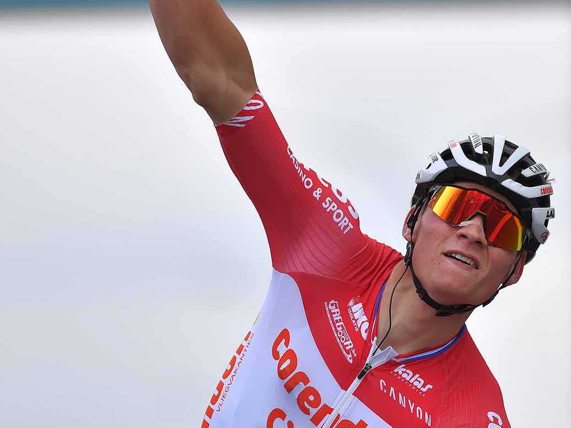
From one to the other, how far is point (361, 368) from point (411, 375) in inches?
7.0

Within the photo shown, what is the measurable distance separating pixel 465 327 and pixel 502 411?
1.88 ft

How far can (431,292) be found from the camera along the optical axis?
9.63 meters

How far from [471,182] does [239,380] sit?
43.0 inches

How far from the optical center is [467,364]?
32.9 feet

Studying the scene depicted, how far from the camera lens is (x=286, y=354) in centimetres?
1004

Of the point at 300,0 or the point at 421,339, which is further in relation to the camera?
the point at 300,0

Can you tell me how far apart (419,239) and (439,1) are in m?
18.0

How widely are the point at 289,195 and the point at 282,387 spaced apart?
74 cm

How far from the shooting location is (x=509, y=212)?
977cm

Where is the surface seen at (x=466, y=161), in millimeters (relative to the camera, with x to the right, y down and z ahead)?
(608, -178, 9897)

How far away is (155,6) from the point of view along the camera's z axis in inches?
354

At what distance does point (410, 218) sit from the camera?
9.93 meters

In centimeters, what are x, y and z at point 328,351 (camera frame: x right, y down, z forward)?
(15, 47, 999)

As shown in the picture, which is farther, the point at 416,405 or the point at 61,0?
the point at 61,0

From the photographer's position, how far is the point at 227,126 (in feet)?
30.5

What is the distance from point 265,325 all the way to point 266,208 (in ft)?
1.87

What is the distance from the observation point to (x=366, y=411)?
9834 mm

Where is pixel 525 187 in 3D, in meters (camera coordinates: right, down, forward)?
(0.81, -0.09, 9.87)

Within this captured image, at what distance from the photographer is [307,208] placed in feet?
32.2

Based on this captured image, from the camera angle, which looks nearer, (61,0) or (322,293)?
(322,293)
